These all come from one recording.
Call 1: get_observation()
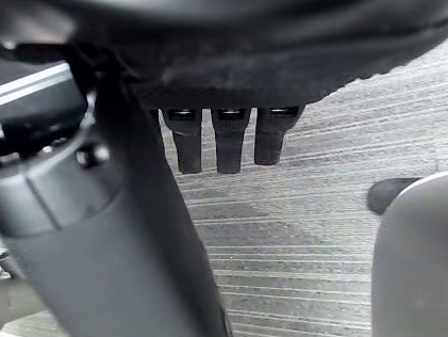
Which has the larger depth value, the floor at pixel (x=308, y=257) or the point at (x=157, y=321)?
floor at pixel (x=308, y=257)
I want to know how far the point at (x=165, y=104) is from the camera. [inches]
3.5
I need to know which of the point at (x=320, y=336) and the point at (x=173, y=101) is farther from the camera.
point at (x=320, y=336)
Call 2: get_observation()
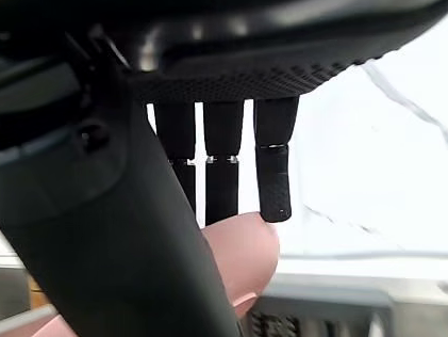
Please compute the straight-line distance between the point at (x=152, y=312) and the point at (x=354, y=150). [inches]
14.1
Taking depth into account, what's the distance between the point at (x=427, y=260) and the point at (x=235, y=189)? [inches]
11.2
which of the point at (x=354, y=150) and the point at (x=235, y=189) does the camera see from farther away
point at (x=354, y=150)
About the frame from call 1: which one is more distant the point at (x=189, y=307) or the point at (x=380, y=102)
point at (x=380, y=102)
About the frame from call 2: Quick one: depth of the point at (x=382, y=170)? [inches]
14.3
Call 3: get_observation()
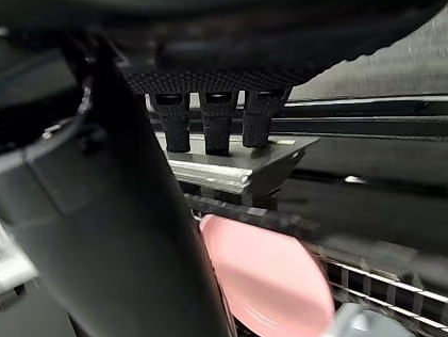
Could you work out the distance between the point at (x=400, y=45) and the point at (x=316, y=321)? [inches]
20.8
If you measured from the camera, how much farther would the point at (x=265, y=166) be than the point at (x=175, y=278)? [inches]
3.2
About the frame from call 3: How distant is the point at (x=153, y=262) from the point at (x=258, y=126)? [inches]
3.6
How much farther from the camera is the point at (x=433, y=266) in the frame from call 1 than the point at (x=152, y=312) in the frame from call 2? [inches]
3.8
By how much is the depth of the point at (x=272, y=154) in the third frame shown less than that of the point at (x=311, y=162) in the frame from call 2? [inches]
9.8
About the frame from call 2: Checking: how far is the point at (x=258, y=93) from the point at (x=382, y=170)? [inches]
12.7
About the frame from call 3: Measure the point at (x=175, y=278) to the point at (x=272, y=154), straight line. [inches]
3.8
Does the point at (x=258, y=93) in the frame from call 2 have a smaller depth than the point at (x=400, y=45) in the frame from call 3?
yes
